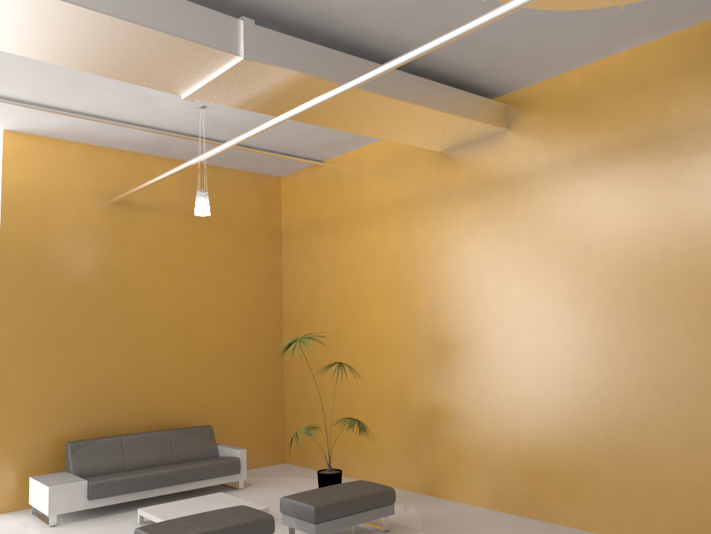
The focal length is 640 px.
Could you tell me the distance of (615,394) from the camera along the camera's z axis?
5.98 m

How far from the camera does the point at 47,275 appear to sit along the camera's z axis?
7891 millimetres

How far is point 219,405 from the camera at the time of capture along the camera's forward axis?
924cm

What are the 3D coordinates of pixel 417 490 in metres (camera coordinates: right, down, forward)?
(0.75, 2.71, 7.77)

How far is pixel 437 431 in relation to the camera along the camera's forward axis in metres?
7.59

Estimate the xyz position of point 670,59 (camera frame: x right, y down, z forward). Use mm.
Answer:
(2807, -1843, 5756)

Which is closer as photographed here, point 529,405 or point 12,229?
point 529,405

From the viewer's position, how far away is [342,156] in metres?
9.20

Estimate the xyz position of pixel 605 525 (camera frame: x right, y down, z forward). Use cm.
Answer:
(232, 240, 598)

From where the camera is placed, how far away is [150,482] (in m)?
7.36

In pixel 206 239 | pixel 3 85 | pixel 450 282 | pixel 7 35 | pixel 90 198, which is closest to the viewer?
pixel 7 35

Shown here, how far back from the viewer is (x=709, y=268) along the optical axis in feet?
17.8

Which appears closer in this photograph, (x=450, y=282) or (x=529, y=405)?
(x=529, y=405)

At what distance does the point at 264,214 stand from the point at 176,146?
1924 mm

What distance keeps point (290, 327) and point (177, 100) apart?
415 cm

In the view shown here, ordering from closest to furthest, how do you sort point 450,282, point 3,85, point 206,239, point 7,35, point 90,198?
point 7,35
point 3,85
point 450,282
point 90,198
point 206,239

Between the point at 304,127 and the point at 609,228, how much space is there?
383 centimetres

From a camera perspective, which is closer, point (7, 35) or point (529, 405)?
point (7, 35)

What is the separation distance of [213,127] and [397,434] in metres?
4.44

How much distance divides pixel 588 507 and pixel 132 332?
5.87m

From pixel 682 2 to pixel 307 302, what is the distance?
6169 millimetres

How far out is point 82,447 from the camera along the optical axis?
7.59 metres

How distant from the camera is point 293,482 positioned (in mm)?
8510
